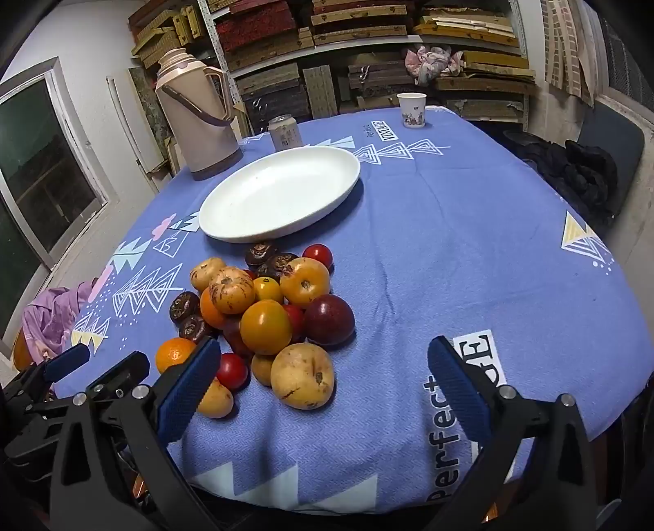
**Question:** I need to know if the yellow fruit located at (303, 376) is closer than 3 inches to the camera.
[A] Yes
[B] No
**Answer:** B

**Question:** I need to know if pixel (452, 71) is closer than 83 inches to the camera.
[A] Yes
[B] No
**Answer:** A

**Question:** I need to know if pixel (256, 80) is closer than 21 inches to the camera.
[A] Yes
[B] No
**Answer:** B

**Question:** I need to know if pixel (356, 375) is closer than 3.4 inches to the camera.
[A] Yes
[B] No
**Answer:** B

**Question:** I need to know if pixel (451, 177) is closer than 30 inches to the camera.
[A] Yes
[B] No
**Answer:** A

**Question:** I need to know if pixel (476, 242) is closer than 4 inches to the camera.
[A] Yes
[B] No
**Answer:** B

